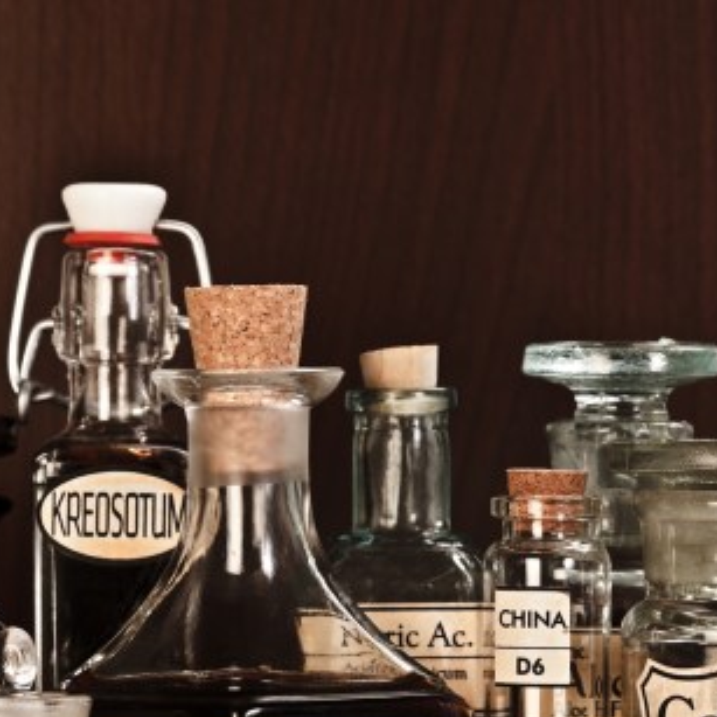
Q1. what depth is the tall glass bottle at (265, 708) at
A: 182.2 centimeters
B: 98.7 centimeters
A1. B

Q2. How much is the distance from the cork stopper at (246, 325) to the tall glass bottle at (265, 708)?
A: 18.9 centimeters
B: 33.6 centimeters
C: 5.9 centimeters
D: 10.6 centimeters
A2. D

